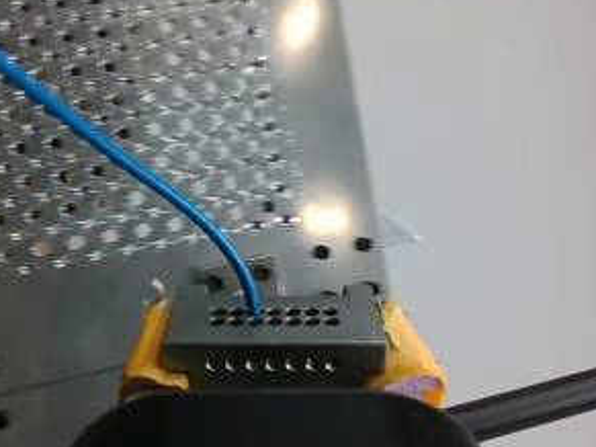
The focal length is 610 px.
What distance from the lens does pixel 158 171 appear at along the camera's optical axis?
37.3cm

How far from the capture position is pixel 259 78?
1.275 feet

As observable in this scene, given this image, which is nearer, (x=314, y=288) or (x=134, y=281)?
(x=134, y=281)

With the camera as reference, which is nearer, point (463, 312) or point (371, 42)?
point (371, 42)

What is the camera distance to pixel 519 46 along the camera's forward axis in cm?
45.7

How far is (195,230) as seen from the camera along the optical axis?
38.0cm

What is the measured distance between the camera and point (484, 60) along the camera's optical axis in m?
0.45

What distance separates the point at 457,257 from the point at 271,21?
0.691 feet

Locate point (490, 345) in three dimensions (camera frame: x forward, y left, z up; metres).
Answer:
(0.469, -0.143, -0.091)

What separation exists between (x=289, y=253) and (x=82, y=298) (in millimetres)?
131

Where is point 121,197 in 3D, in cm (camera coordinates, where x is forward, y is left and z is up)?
(36.8, 10.7, 1.6)

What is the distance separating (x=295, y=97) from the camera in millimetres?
395

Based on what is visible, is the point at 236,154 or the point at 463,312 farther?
the point at 463,312

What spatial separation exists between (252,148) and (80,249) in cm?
12.2

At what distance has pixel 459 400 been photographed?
463 millimetres

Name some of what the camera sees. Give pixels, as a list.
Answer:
- blue cable (87, 130)
- grey connector (273, 335)

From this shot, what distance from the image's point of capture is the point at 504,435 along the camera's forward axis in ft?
1.54

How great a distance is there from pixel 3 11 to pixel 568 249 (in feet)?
1.37
